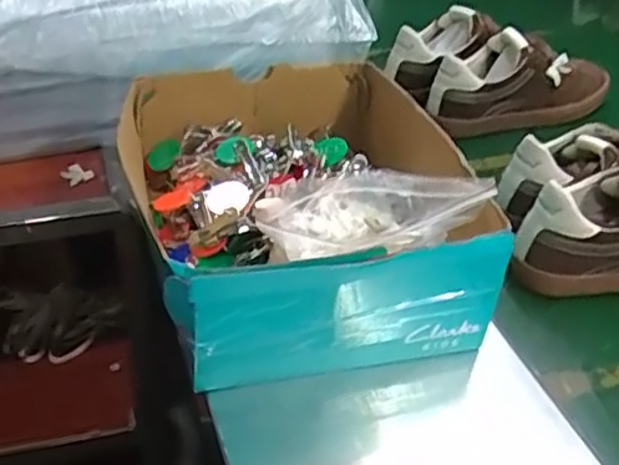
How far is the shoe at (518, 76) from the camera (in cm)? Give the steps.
Opposite edges: (426, 101), (609, 74)
Physical size parallel to the image plane: about 22.0 cm
Size in pixels = sqrt((609 - 426)^2 + (101 - 74)^2) = 185 px
Focal length: about 730 px
Distance = focal length * physical size / size in pixels = 730 * 22.0 / 185 = 86.8 cm
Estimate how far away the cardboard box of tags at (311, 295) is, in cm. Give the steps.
Opposite edges: (144, 226), (508, 226)
Physical size parallel to the image plane: about 29.9 cm
Size in pixels = 508 - 144 = 364 px
Distance = focal length * physical size / size in pixels = 730 * 29.9 / 364 = 60.0 cm
